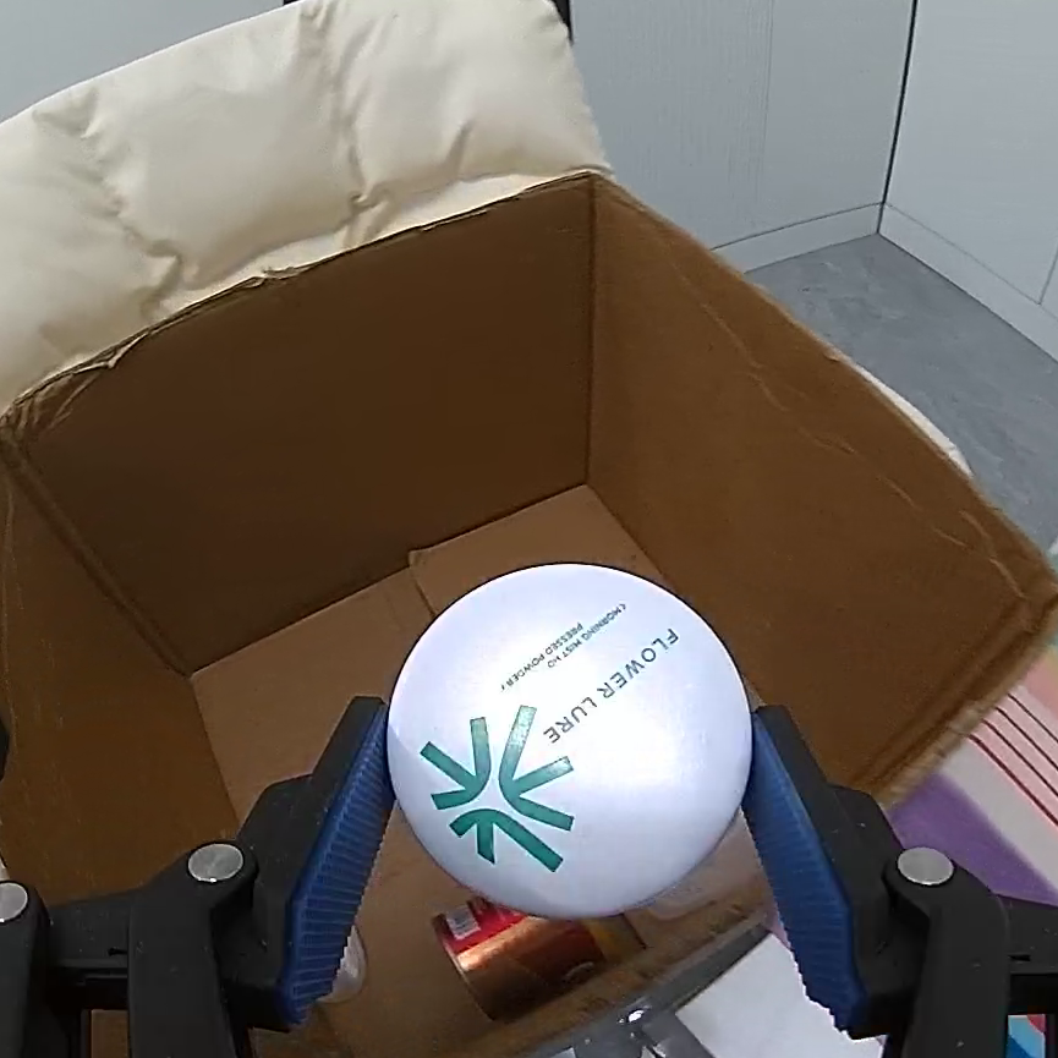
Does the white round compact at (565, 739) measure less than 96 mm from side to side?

Yep

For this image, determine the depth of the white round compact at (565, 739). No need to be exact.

From the viewpoint of this photo, the white round compact at (565, 739) is 108 mm away.

